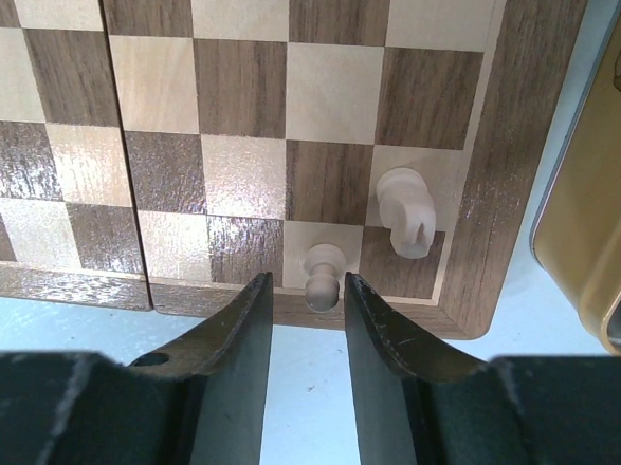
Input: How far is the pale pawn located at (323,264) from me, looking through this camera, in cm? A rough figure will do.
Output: 15 centimeters.
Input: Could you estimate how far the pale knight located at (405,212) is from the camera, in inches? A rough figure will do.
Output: 4 inches.
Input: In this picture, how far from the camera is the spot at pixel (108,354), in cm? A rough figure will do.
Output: 23 centimeters.
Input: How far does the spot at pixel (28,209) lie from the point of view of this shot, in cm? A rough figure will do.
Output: 16 centimeters.
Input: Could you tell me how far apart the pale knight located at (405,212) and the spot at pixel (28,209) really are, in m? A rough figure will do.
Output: 0.15 meters.
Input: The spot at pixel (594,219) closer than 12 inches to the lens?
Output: Yes.
